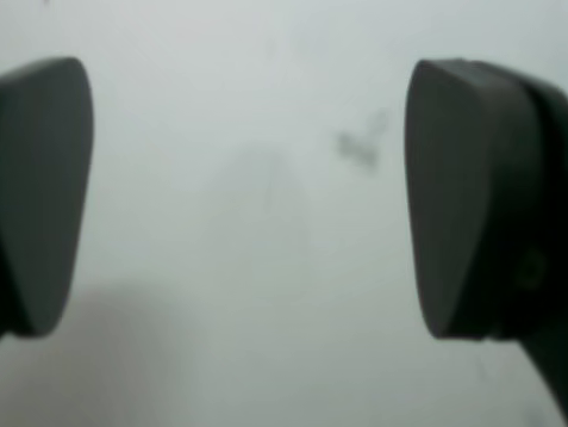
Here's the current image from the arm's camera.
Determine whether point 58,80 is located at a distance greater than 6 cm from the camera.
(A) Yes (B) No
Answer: (A)
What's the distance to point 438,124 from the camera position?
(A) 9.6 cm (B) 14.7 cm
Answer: (A)
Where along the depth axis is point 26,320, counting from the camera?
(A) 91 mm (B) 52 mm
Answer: (A)
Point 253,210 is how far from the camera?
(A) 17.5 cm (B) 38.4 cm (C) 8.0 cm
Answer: (A)
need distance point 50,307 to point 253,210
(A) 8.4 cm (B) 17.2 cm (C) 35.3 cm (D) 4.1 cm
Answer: (A)
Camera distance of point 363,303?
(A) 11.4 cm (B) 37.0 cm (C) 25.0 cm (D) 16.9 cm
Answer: (D)
